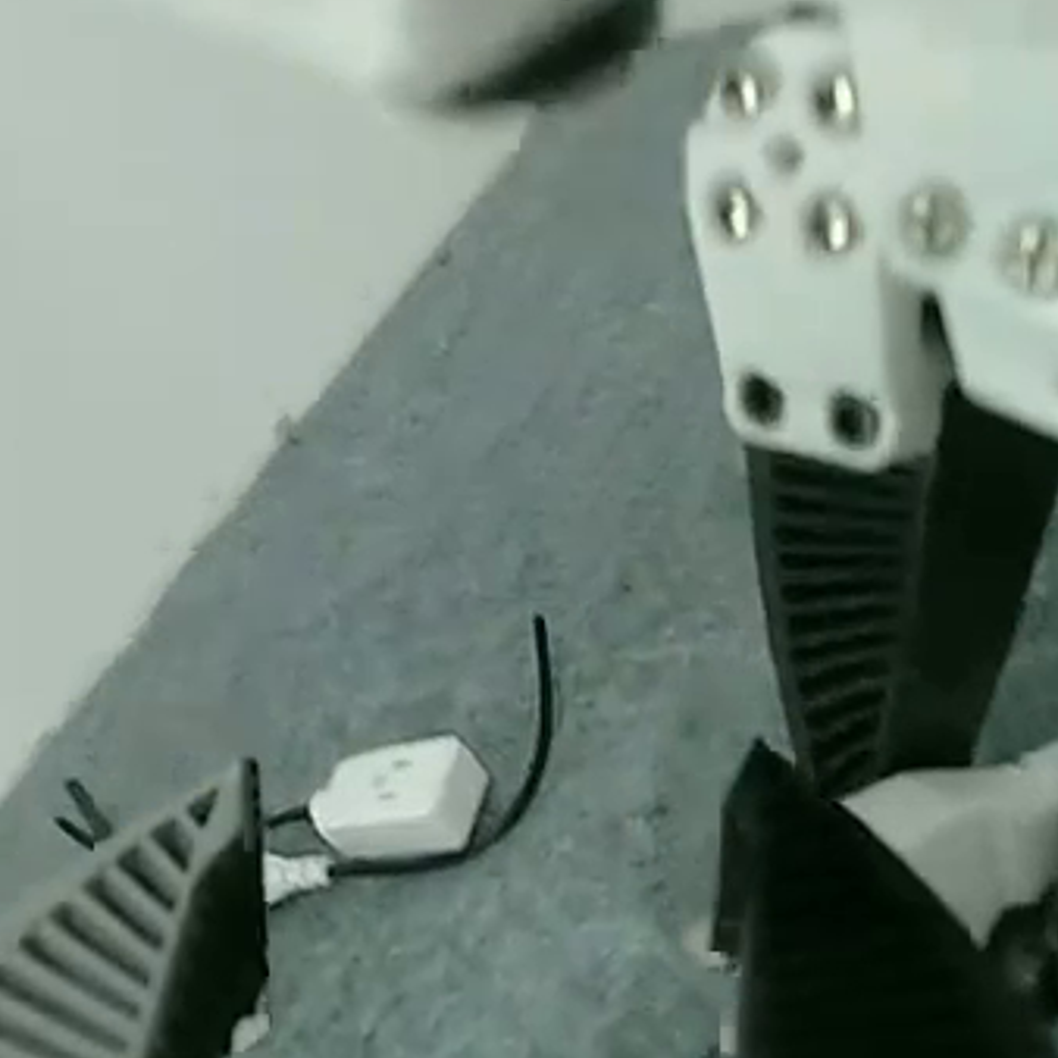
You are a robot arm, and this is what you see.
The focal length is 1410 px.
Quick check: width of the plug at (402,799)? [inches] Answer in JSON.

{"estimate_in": 1.3}

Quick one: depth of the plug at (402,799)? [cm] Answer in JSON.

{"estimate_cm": 42.0}

